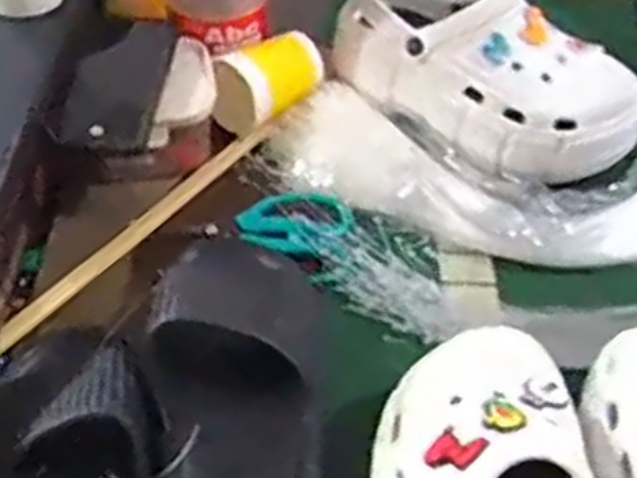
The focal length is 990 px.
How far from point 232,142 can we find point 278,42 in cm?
9.0

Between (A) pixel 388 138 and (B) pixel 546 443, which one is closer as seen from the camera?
(B) pixel 546 443

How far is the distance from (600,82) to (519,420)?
1.127 feet

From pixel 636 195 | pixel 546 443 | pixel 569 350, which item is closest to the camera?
pixel 546 443

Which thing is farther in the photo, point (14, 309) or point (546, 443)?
point (14, 309)

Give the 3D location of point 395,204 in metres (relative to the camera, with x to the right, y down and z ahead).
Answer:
(0.057, -0.026, 0.757)

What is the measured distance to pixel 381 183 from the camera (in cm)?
76.7

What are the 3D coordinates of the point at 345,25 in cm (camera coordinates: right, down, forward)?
(2.2, -18.3, 84.9)

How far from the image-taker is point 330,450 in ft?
1.885

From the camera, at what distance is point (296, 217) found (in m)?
0.731

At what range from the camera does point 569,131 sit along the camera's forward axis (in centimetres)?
75.7

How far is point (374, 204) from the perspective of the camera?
0.762m

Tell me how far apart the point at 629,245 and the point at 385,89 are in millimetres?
222

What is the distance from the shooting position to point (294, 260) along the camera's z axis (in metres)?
0.693

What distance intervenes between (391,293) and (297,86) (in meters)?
0.215

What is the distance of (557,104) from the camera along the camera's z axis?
75.5cm

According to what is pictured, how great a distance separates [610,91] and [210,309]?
362 millimetres

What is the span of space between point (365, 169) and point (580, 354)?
0.711ft

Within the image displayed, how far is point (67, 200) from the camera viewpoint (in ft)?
2.414

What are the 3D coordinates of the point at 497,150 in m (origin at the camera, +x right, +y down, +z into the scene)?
(0.136, -0.068, 0.774)

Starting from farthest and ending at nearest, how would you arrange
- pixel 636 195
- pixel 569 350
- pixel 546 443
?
pixel 636 195
pixel 569 350
pixel 546 443

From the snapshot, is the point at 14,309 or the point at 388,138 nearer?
the point at 14,309

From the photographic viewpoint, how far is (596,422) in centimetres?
57.5
